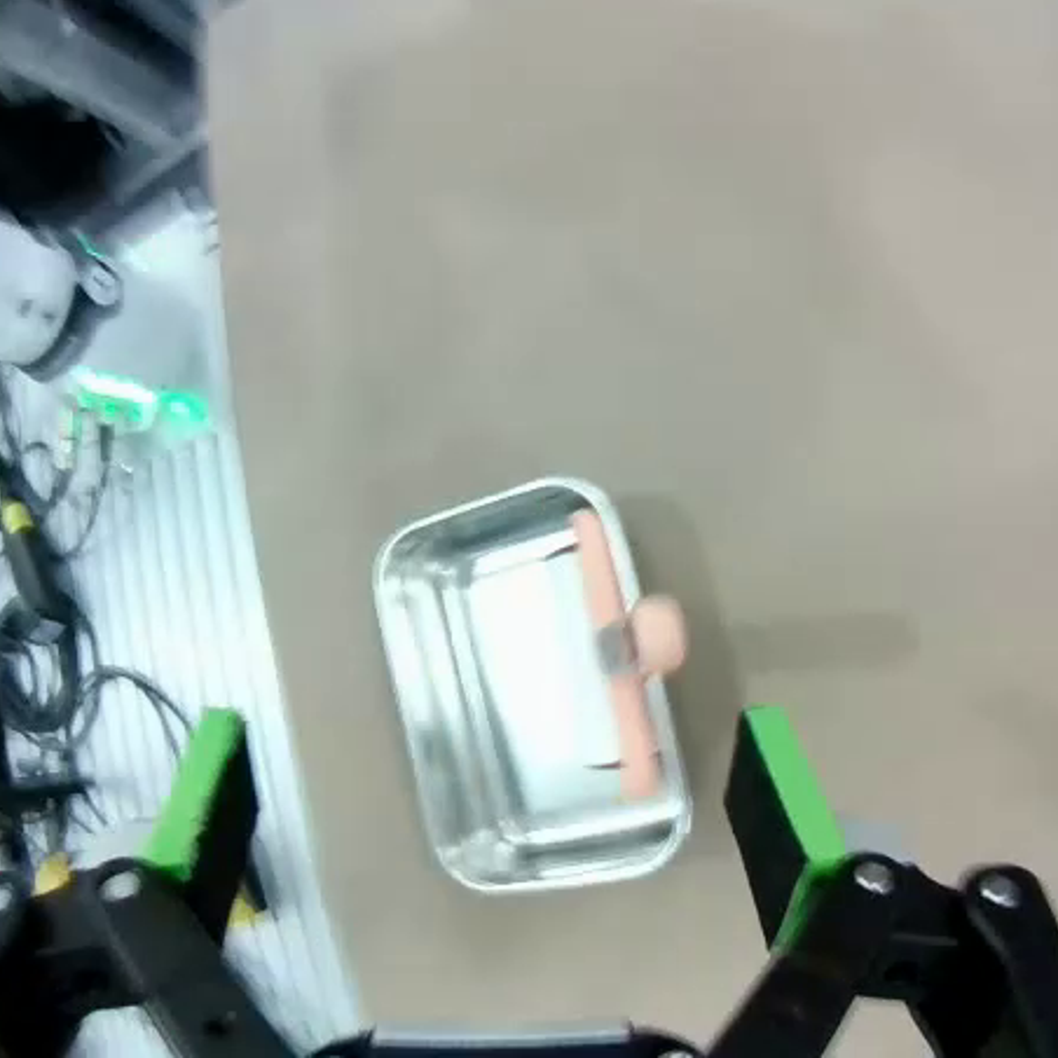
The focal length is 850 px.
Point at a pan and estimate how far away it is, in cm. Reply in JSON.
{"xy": [527, 679], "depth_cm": 44.2}
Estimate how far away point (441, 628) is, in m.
0.45
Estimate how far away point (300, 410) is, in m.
0.52
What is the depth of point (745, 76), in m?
0.43
